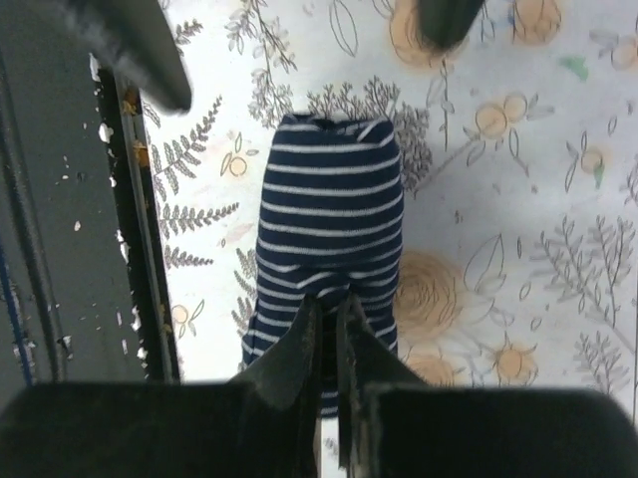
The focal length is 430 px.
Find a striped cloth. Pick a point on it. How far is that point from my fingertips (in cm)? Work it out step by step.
Where the fingertips would meet: at (335, 297), depth ≈ 14.9 cm
Striped cloth: at (332, 196), depth ≈ 13.3 cm
Forward = object depth - fingertip depth = 13.3 - 14.9 = -1.6 cm
Right of the fingertips ≈ -0.1 cm
Down from the fingertips ≈ -3.3 cm
Total distance = √(forward² + right² + down²) = √((-1.6)² + (-0.1)² + (-3.3)²) = 3.7 cm
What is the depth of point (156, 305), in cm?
19.7
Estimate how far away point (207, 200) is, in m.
0.182
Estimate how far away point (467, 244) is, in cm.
17.7
